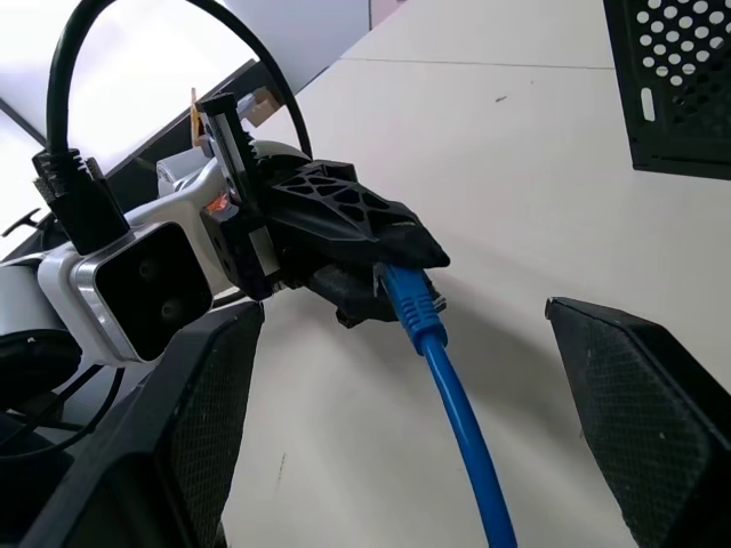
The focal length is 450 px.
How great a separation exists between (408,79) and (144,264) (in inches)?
16.43

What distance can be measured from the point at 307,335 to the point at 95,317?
15.1 cm

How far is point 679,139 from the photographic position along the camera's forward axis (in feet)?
0.723

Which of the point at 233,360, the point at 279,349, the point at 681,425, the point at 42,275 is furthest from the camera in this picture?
the point at 279,349

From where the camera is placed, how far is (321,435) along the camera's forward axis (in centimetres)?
23.3

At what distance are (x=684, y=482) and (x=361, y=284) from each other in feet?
0.348

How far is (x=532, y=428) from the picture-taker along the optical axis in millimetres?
182

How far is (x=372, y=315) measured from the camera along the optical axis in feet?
0.499

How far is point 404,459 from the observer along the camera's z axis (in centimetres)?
20.1

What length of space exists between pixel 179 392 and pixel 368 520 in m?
0.158

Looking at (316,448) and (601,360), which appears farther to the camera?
(316,448)

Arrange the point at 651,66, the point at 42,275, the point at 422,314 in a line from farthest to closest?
the point at 651,66
the point at 42,275
the point at 422,314

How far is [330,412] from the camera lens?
240mm

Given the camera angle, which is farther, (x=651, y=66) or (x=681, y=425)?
(x=651, y=66)

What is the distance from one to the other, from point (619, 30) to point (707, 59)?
3.8 centimetres

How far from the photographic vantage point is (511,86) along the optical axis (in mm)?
370

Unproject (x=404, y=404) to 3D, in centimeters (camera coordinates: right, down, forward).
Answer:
(2.2, 6.4, 22.0)

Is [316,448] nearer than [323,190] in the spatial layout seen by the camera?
No

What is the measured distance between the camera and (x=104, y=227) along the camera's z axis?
0.153 metres

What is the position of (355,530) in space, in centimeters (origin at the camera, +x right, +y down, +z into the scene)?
(-0.2, 10.9, 19.0)

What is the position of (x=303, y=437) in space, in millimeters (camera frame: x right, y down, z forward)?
(-30, 87, 237)

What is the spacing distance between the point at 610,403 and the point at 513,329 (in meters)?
0.145

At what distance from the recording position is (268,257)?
17.4 cm
